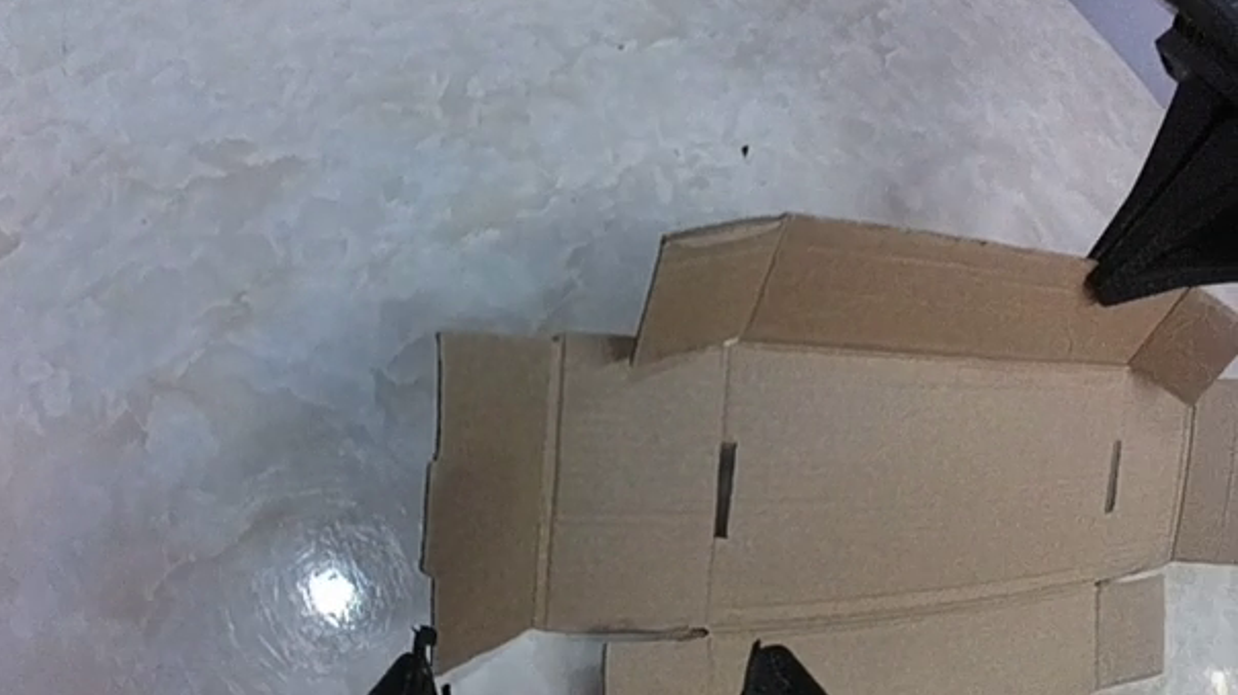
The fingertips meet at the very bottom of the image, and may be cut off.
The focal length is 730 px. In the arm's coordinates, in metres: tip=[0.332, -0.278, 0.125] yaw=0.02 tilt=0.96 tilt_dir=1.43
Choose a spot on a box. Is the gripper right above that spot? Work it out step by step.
Box: at (876, 450)
Where the gripper would land: (507, 678)
Error right in the picture ≈ 0.115 m
Error up in the picture ≈ 0.066 m
Picture right, in the arm's axes = (cos(yaw), sin(yaw)) = (cos(0.02), sin(0.02)) = (1.000, 0.020)
Picture up, in the arm's axes = (-sin(yaw), cos(yaw)) = (-0.020, 1.000)
Move = error right · picture right + error up · picture up = 0.115 · (1.000, 0.020) + 0.066 · (-0.020, 1.000) = (0.114, 0.068) m
New position = tip + move = (0.332, -0.278) + (0.114, 0.068) = (0.446, -0.210) m
Distance to move = √(0.114² + 0.068²) = 0.133 m
Lined up (within 0.02 m)? 0.133 ≥ 0.02, so no
